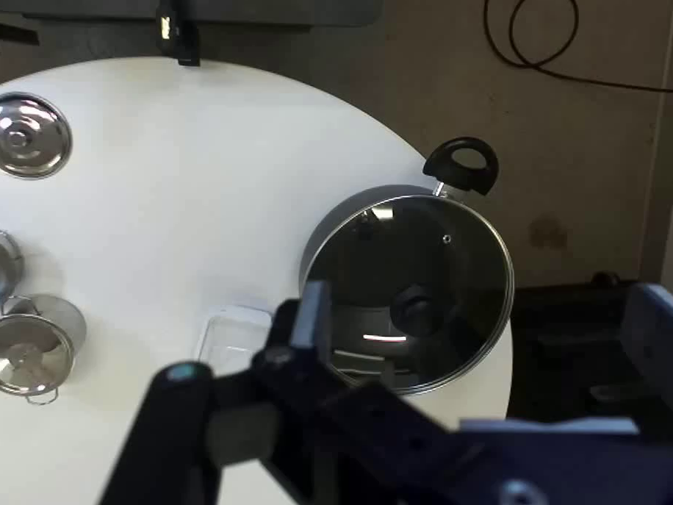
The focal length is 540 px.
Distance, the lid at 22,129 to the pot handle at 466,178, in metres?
0.484
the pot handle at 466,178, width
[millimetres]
73
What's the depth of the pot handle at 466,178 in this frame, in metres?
0.581
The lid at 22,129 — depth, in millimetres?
586
